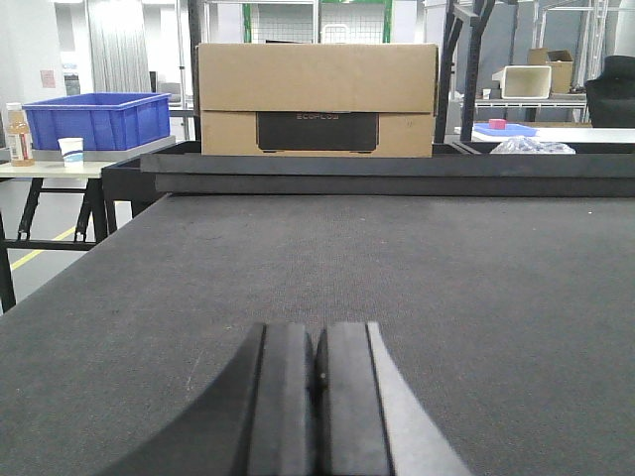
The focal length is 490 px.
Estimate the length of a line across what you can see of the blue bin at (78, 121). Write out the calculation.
Actual size ≈ 46.7 cm
Edge pixels: (28, 121), (169, 121)
Size in the image = 169 - 28 = 141 px
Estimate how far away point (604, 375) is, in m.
0.39
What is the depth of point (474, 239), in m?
0.71
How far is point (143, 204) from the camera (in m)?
1.37
